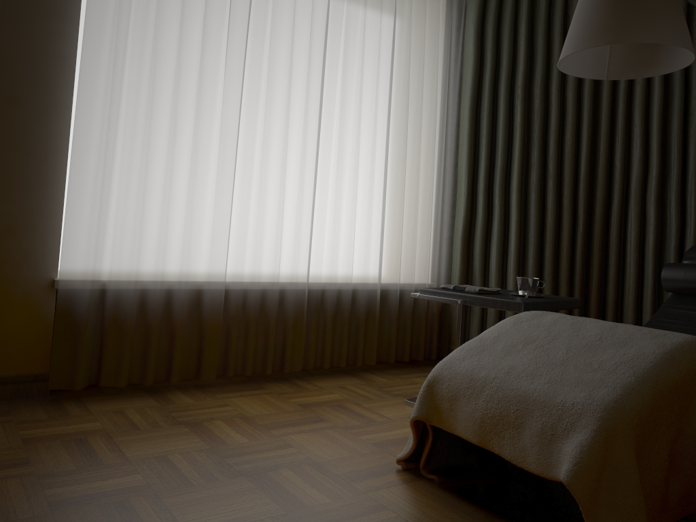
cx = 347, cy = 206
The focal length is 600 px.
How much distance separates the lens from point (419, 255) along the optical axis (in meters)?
3.52

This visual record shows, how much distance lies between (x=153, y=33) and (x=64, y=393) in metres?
1.57

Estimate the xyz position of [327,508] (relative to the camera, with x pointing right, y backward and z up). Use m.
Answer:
(-0.05, -1.61, -0.81)

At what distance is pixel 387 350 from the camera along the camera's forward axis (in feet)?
11.0

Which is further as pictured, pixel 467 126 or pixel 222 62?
pixel 467 126

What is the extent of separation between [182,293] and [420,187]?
153 cm

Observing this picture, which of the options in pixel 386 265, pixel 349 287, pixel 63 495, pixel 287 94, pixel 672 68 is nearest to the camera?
pixel 63 495

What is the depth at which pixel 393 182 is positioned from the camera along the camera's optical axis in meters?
3.41

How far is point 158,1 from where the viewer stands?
8.57 ft

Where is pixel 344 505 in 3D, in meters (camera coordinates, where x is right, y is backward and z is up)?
(-0.01, -1.63, -0.81)

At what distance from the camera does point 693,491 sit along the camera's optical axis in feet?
5.09

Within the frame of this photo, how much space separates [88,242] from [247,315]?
0.81m

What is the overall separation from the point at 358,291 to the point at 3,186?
175 centimetres

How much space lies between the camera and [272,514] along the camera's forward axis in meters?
1.55

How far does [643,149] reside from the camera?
3435mm

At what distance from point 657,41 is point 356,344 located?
2.05 metres

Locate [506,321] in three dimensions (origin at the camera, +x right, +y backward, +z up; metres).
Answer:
(0.53, -2.00, -0.38)

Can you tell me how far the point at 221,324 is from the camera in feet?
9.14

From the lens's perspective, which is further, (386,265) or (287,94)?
(386,265)

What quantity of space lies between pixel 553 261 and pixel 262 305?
1683 mm

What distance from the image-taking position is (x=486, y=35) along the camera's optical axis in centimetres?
360

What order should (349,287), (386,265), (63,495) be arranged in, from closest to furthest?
(63,495) → (349,287) → (386,265)

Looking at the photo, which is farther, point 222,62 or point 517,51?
point 517,51
